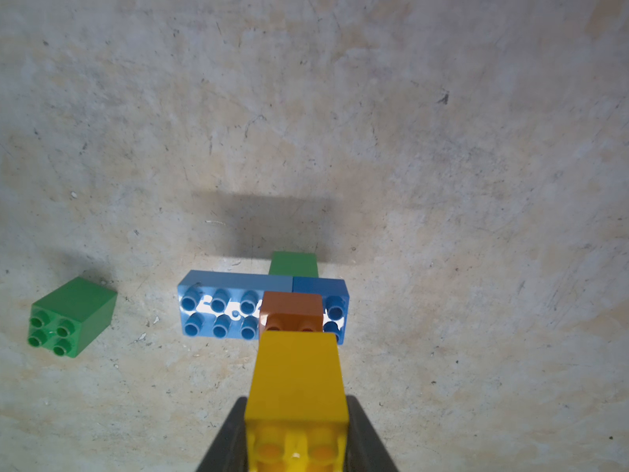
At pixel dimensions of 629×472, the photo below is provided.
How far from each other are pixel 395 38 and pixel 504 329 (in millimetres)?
226

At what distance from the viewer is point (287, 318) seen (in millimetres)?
126

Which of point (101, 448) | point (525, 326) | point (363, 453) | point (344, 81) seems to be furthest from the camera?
point (101, 448)

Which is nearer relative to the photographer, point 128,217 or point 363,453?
point 363,453

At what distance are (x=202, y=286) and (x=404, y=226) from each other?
14.5 cm

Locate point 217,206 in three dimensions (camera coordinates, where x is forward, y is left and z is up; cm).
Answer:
(18.9, 7.1, 2.0)

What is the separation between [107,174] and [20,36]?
8.1 centimetres

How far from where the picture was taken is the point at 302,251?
0.202 meters

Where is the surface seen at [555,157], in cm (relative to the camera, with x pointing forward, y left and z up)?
(19.1, -16.1, 4.9)

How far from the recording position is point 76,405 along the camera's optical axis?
23.9cm

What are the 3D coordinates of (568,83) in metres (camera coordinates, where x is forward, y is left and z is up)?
(0.178, -0.155, 0.087)

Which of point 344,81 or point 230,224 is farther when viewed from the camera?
point 230,224

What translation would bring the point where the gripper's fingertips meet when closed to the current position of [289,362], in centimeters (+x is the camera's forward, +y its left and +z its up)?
(0.3, 0.5, 1.2)

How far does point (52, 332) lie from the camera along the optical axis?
0.169 meters

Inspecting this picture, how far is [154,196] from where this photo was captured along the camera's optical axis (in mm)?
185

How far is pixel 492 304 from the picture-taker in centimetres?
22.4

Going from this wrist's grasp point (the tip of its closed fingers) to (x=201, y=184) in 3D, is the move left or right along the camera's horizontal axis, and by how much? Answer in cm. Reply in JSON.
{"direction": "left", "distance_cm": 7.5}

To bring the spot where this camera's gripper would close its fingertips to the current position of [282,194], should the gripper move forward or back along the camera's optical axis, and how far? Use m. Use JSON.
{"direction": "forward", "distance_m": 0.096}

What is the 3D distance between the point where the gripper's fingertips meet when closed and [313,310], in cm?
4.4

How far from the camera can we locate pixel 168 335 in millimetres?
220

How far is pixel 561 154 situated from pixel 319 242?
0.171m

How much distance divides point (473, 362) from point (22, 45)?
1.289ft

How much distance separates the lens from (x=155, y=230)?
0.192 m

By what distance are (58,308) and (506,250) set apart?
0.327 m

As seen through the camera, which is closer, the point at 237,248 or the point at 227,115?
the point at 227,115

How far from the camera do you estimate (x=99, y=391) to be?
0.770ft

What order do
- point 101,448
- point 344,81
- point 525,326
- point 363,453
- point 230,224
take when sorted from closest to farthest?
point 363,453 → point 344,81 → point 230,224 → point 525,326 → point 101,448
